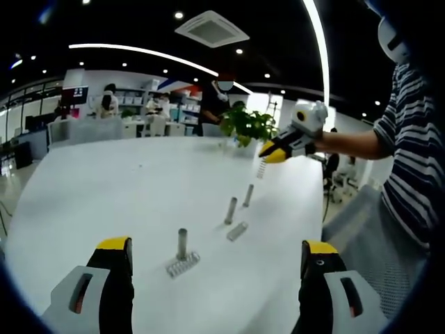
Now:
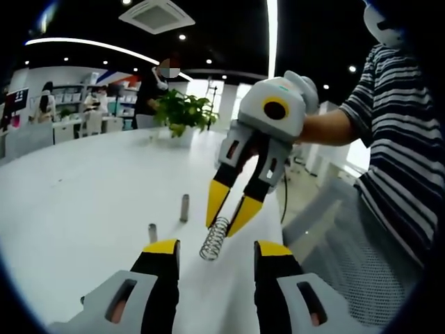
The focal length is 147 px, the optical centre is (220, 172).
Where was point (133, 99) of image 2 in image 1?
[194, 108]
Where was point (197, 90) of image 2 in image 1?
[257, 104]
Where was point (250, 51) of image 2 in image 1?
[305, 66]
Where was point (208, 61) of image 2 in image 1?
[267, 75]
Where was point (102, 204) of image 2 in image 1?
[183, 188]
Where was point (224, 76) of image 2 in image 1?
[282, 91]
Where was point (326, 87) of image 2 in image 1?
[377, 103]
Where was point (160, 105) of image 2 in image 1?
[229, 117]
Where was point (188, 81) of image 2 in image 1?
[248, 94]
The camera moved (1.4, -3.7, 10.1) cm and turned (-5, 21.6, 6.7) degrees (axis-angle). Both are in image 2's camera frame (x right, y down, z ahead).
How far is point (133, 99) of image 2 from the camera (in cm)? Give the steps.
Same point in image 1: (194, 108)
Lens distortion: too large to triangulate
Depth ~ 380.1 cm
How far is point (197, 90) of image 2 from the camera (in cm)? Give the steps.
Same point in image 1: (257, 104)
Lens distortion: too large to triangulate
Depth ~ 468.3 cm
